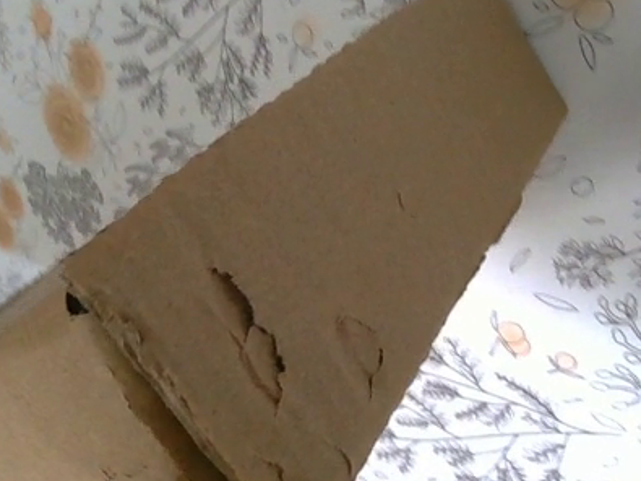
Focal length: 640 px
At what distance from the camera does the surface at (411, 368) appear?
112 mm
The surface at (554, 17) or the surface at (34, 462), which one's closer?
the surface at (34, 462)
am i right that the surface at (190, 275) is further from camera than the surface at (490, 366)
no
Is the distance from the camera to the surface at (573, 56) smaller than the distance from the camera to the surface at (47, 54)?
yes
